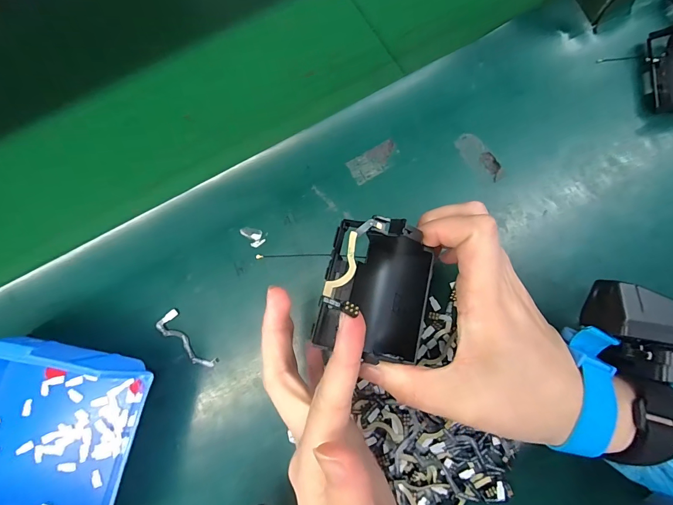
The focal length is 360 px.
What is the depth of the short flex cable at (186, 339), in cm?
26.6
